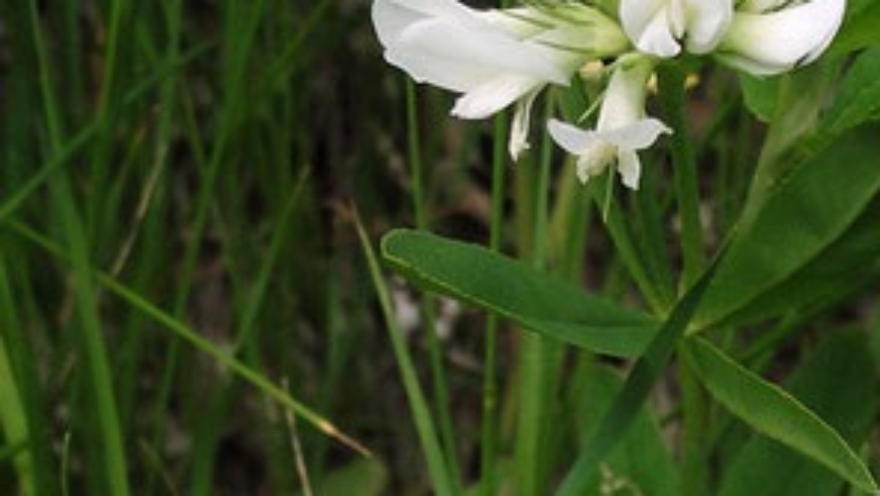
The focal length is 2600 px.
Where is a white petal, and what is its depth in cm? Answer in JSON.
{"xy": [465, 49], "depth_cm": 24.3}
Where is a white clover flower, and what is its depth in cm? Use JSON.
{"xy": [605, 1], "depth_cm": 25.1}
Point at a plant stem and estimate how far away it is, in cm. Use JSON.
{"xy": [688, 435], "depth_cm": 28.4}
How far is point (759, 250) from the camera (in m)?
0.266
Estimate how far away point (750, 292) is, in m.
0.268
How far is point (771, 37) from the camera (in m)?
0.241
